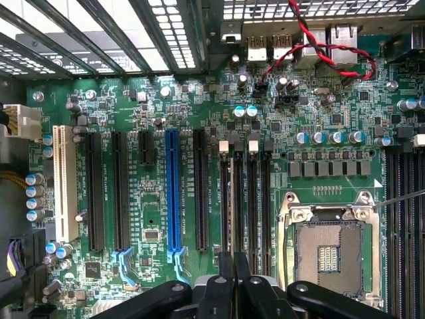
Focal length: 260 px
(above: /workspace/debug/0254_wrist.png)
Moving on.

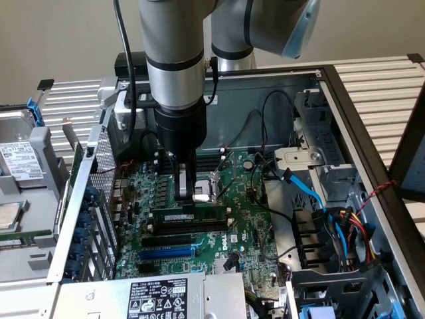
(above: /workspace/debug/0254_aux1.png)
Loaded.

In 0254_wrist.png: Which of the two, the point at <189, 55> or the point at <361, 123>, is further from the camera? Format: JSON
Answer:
{"estimate": "point at <361, 123>"}
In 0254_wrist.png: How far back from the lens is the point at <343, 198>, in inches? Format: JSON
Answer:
{"estimate_in": 7.7}
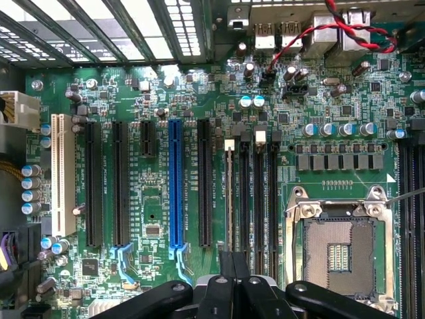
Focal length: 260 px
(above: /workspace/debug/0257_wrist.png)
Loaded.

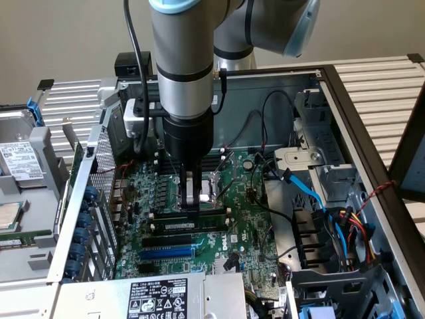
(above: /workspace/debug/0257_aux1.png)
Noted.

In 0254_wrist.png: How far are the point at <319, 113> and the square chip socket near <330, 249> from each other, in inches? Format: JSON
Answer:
{"estimate_in": 4.1}
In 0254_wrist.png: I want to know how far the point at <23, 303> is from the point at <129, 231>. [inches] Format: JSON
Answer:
{"estimate_in": 3.3}
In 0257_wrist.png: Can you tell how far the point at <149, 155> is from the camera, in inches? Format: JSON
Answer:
{"estimate_in": 7.2}
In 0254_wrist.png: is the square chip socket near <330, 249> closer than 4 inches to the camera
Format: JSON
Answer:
{"estimate": false}
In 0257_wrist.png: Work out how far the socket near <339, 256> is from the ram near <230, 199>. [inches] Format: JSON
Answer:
{"estimate_in": 3.5}
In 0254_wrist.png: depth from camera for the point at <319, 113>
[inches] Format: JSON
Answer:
{"estimate_in": 7.8}
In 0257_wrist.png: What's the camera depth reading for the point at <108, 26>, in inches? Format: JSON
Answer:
{"estimate_in": 5.6}
